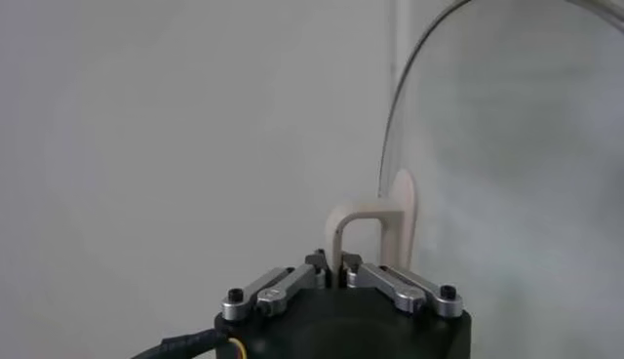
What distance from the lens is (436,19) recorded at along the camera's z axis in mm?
322

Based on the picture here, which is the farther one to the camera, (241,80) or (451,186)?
(241,80)

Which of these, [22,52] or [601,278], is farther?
[22,52]

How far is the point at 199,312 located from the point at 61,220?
11.44 inches

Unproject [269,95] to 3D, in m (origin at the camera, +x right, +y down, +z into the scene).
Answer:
(-0.073, -0.139, 0.510)

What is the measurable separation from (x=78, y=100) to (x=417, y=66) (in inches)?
20.20

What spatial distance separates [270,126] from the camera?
523mm

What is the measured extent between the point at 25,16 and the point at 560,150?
0.67m

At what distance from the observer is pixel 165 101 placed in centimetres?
50.6

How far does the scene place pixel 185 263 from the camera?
1.910ft

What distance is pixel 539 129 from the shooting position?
208mm

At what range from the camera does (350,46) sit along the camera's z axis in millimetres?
496

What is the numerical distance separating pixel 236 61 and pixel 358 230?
0.35 m

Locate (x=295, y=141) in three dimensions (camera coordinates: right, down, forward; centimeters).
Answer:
(-3.2, -6.7, 53.1)

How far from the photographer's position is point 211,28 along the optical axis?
481 millimetres

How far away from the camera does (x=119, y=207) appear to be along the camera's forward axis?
0.55 metres

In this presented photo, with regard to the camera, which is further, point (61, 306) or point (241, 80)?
point (61, 306)
